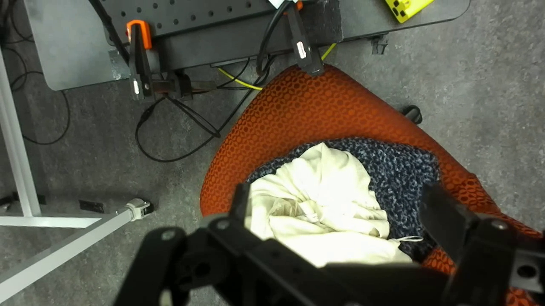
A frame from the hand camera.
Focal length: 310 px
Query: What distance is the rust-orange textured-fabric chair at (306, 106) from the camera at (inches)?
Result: 25.6
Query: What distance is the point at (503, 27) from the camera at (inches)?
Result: 37.0
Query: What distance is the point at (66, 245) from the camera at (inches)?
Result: 39.9
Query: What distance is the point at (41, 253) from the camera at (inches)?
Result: 38.0
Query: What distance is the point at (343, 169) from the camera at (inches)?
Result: 21.1
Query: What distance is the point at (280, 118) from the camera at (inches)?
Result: 26.5
